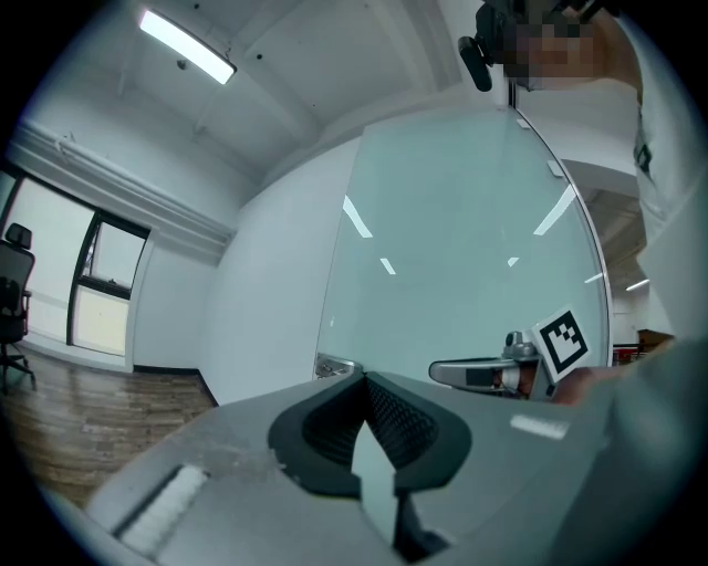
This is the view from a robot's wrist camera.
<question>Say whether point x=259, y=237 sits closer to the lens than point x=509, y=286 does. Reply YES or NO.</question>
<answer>NO</answer>
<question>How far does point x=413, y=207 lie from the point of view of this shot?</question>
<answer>0.57 metres</answer>
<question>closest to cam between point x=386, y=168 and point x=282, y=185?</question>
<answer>Point x=386, y=168</answer>
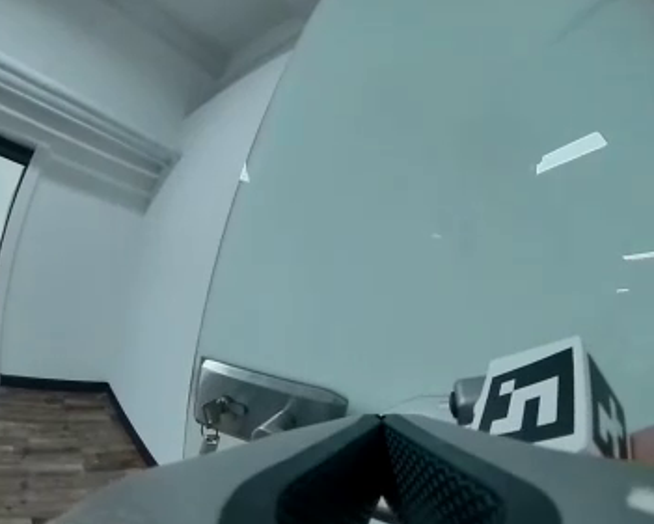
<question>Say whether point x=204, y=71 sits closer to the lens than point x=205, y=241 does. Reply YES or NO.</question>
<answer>NO</answer>
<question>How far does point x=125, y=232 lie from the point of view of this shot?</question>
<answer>2.19 metres</answer>
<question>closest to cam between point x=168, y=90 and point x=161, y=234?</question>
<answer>Point x=161, y=234</answer>
